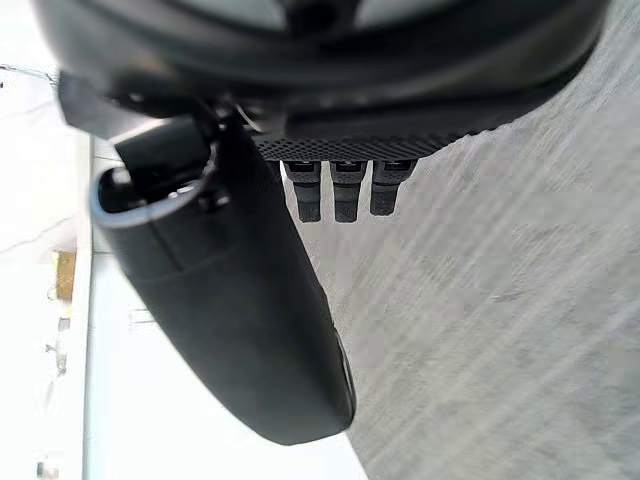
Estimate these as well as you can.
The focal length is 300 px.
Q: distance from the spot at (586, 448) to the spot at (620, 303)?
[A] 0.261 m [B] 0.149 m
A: [A] 0.261 m
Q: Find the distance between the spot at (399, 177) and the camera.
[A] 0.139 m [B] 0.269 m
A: [A] 0.139 m
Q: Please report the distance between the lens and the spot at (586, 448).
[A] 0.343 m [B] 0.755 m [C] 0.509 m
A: [C] 0.509 m
